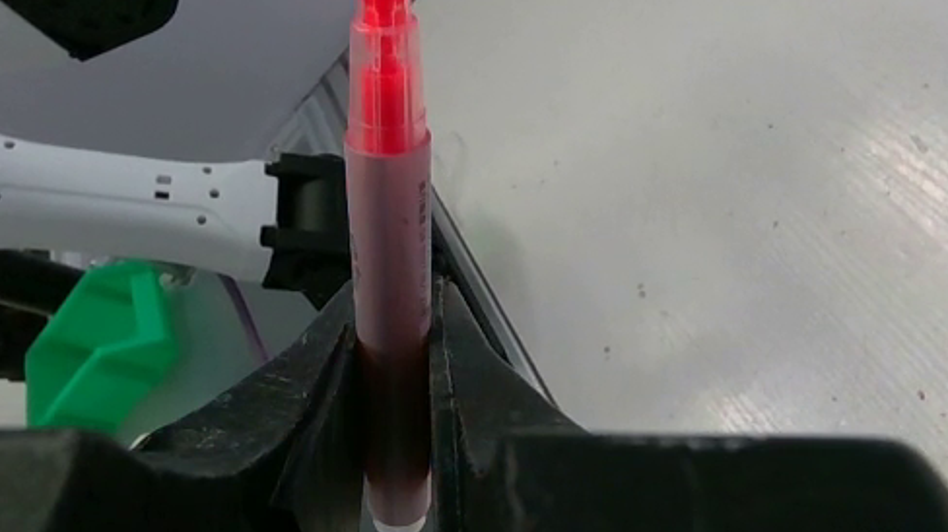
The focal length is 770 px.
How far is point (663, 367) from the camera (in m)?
0.42
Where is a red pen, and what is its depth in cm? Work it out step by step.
Position in the image: (387, 131)
Opposite edges: (352, 233), (428, 233)
Size in pixels = 428 - 352 = 76 px
Physical size ~ 1.0 cm
Depth = focal length * physical size / size in pixels = 770 * 1.0 / 76 = 10.1 cm
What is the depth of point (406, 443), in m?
0.12
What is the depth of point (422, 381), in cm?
11.6
